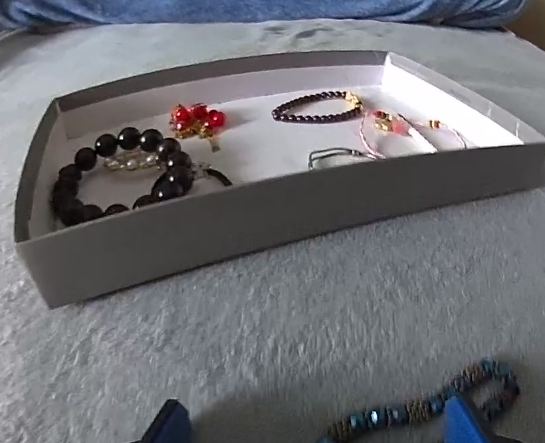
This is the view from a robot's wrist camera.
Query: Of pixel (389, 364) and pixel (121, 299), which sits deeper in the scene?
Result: Pixel (121, 299), by depth.
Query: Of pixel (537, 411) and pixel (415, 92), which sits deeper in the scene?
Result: Pixel (415, 92), by depth.
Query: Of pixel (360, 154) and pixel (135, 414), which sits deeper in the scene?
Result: Pixel (360, 154), by depth.
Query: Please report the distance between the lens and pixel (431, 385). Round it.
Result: Around 12 cm.
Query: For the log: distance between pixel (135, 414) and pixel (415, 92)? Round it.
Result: That's roughly 33 cm.
